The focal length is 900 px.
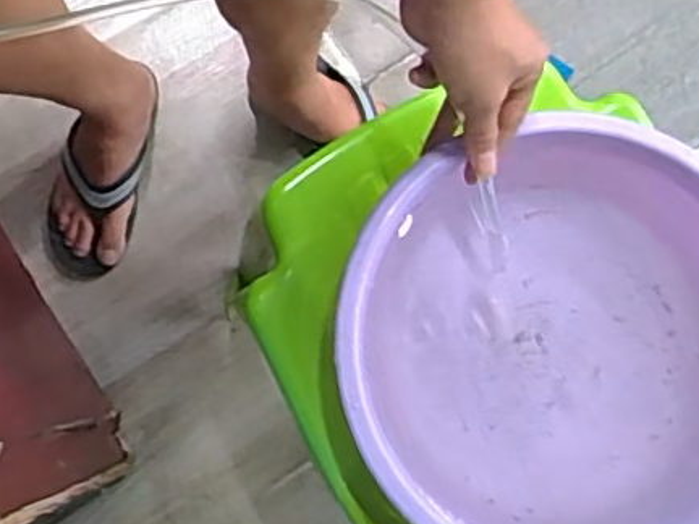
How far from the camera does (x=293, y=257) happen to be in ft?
2.318

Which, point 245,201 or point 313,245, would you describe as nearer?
point 313,245

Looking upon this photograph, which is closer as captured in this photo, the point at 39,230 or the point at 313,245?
the point at 313,245

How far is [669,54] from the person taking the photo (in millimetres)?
1170

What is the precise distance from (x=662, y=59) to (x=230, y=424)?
717 mm

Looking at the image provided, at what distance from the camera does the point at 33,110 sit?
111.5 cm

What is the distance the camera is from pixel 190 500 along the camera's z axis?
107.5 centimetres

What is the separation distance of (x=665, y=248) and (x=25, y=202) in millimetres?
772

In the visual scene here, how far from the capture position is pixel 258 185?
112.3 cm

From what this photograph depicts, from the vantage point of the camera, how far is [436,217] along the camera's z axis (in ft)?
2.252

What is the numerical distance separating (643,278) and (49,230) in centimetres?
72.3

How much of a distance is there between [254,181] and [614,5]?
53.3cm

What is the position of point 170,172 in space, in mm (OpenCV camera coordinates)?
(-228, -115, 1134)

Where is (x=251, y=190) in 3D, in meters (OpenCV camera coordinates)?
(-0.123, -0.091, 1.124)

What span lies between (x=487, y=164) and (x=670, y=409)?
23.5cm

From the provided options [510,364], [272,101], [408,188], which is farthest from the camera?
[272,101]

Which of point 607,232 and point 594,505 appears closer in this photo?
point 594,505

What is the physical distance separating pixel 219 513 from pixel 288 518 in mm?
82

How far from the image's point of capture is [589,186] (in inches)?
28.55

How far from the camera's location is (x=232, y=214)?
44.15 inches

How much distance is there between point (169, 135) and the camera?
1140 mm

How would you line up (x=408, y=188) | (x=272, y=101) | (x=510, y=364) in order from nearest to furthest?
(x=408, y=188) → (x=510, y=364) → (x=272, y=101)

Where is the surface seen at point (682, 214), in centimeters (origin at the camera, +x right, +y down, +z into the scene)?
(24.8, -3.6, 68.9)
